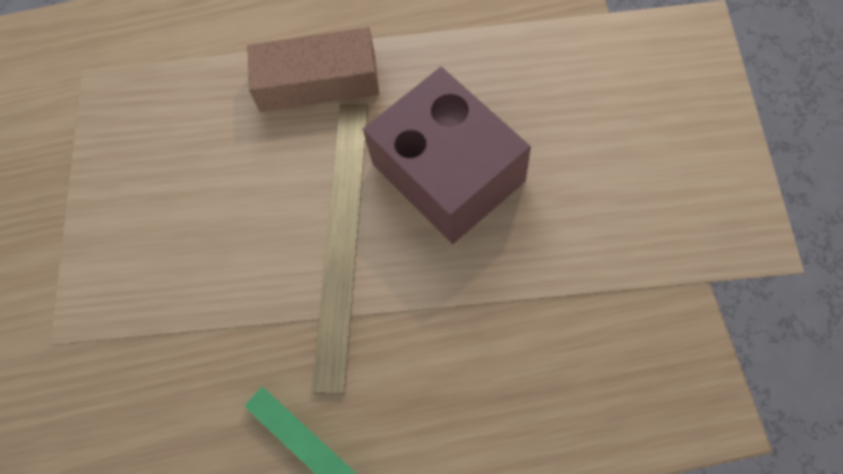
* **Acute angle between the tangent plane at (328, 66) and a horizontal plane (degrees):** 0
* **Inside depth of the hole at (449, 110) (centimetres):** 1.4
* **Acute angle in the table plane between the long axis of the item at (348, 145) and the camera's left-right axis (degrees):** 88
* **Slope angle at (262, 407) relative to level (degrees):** 0
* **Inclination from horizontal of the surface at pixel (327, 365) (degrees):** 0
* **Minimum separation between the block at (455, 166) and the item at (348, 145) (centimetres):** 0.8
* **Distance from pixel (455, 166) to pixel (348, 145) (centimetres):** 12.8
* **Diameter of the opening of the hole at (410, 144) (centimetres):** 2.7
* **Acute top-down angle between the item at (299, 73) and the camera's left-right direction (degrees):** 7
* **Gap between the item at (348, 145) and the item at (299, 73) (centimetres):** 0.6
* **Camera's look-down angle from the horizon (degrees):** 68
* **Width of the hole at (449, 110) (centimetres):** 3.2
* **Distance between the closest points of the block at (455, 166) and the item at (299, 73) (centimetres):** 5.1
